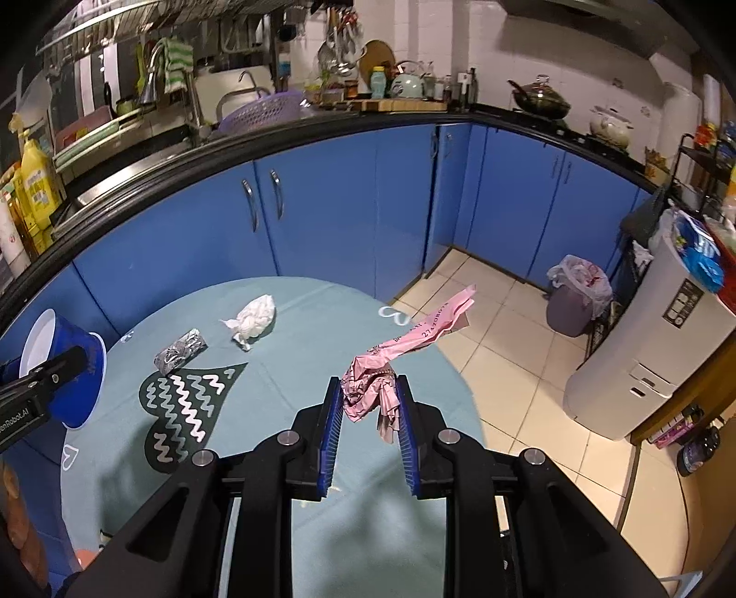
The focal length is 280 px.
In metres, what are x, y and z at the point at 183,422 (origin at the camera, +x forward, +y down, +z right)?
(0.247, 0.121, -0.203)

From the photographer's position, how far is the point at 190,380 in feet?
0.940

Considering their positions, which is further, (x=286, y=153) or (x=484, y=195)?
(x=484, y=195)

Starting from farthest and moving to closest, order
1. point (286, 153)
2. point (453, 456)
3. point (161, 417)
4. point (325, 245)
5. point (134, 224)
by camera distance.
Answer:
point (325, 245), point (286, 153), point (134, 224), point (161, 417), point (453, 456)

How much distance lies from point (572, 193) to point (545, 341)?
0.674 m

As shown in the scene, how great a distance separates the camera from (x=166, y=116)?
0.557 m

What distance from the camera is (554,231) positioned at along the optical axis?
3.506 feet

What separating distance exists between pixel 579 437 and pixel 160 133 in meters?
1.776

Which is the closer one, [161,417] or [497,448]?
[161,417]

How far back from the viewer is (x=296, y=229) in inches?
24.18

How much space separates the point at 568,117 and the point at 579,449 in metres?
1.647

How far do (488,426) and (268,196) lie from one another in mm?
913

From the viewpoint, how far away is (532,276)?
4.216 feet

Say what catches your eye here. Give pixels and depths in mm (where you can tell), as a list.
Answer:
- crushed silver foil packet [179,352]: 288 mm
- cup [78,372]
- teal round table [294,376]: 295 mm
- white appliance [644,350]
- crumpled white tissue [253,319]: 323 mm
- crumpled pink paper strip [371,376]: 119 mm

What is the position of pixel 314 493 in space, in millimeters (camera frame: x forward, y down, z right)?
(60, 46, -13)

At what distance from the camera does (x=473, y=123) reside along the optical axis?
1025 millimetres

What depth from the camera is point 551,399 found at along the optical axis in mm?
871

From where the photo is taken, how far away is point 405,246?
1.073m
